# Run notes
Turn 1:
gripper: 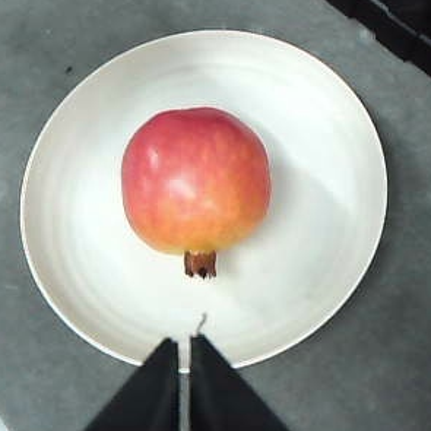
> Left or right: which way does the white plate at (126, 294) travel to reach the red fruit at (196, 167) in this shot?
Right.
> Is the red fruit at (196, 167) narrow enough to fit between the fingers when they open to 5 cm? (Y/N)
N.
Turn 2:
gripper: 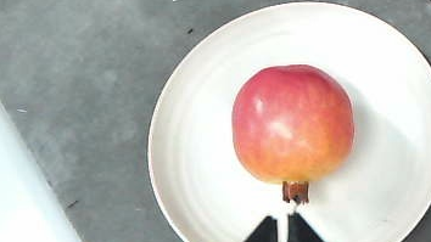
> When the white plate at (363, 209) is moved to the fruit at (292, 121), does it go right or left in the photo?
Left.
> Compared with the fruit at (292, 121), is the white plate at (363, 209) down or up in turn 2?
Down.
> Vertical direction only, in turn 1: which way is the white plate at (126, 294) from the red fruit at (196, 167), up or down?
Down.
